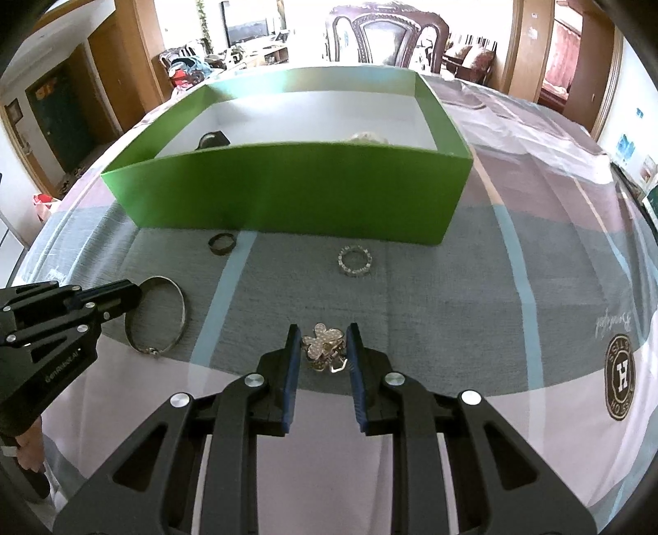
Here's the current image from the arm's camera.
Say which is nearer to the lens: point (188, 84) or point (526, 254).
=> point (526, 254)
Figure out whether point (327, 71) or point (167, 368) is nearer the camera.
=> point (167, 368)
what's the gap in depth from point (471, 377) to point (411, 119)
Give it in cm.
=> 13.5 cm
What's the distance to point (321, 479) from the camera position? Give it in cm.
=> 9.4 cm
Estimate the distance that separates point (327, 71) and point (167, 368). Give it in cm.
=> 32.2 cm
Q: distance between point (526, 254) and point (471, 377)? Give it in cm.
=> 11.4 cm
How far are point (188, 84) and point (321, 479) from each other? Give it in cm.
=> 323.5 cm
